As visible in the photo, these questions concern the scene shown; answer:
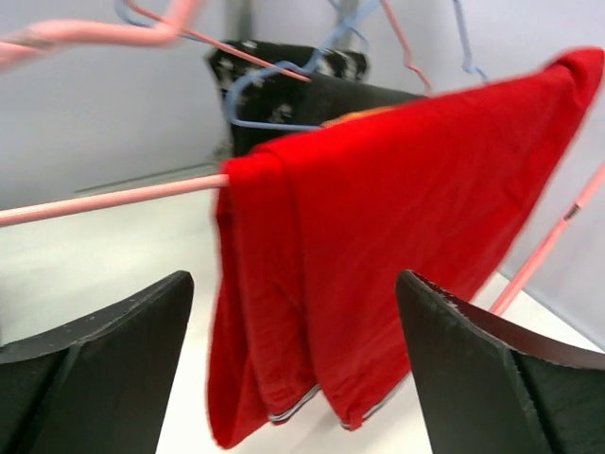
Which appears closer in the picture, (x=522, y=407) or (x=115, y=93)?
(x=522, y=407)

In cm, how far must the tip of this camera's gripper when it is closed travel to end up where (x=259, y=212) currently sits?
3.0

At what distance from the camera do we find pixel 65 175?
63.8cm

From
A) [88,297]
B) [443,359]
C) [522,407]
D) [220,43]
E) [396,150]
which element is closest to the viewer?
[522,407]

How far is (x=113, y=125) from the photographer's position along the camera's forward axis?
636mm

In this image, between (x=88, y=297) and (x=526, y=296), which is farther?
(x=526, y=296)

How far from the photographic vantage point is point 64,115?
58.5 cm

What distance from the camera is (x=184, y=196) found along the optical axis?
69.3 centimetres

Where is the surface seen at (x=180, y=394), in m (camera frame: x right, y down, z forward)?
(-0.137, 0.185, 0.413)

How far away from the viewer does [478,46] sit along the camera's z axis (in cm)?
60.8

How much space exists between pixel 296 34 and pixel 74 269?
602 millimetres

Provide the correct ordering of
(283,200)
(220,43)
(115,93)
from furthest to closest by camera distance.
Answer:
(115,93) > (220,43) > (283,200)

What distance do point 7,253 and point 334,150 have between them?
1.896 ft

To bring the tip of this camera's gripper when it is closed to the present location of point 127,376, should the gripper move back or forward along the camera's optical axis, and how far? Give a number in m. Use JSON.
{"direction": "back", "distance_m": 0.056}

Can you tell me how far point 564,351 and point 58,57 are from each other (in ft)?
2.224

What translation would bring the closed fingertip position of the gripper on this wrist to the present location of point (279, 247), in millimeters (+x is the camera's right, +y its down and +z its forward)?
(-6, -13, 11)

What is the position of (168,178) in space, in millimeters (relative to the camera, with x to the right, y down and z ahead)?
(-256, -99, 708)

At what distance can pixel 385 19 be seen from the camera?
0.733 metres

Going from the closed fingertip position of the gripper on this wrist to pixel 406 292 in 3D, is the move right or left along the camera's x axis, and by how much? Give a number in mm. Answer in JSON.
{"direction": "right", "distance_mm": 43}

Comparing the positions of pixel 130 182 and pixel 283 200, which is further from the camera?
pixel 130 182

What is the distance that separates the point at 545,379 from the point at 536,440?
14mm

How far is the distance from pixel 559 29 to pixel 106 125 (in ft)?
2.345

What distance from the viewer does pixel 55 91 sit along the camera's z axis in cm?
55.9

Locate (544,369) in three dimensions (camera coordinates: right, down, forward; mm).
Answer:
(41, 24, 62)

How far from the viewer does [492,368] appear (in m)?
0.077

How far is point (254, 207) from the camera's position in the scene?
0.146 metres

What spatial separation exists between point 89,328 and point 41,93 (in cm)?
62.0
